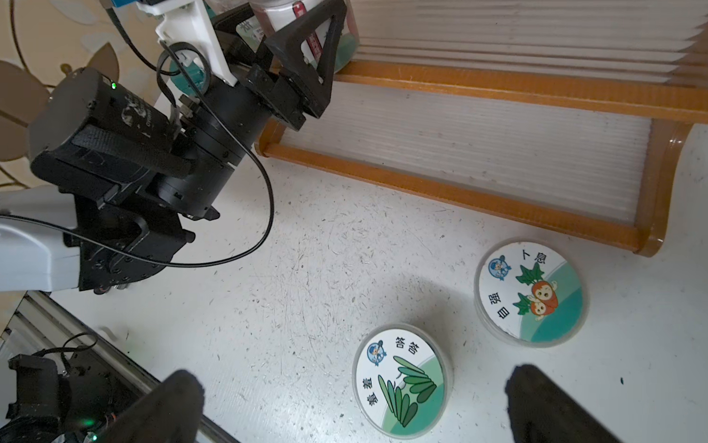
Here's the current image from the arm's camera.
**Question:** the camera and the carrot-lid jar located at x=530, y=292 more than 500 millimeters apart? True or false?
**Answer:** false

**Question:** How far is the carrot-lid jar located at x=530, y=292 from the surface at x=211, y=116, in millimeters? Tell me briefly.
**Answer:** Close to 285 millimeters.

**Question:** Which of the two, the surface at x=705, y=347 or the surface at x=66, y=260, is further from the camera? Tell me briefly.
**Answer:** Probably the surface at x=705, y=347.

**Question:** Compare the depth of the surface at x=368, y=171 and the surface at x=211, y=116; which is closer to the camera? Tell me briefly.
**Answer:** It looks like the surface at x=211, y=116 is nearer.

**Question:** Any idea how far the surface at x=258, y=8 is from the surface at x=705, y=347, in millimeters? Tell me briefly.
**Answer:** 472 millimeters or so.

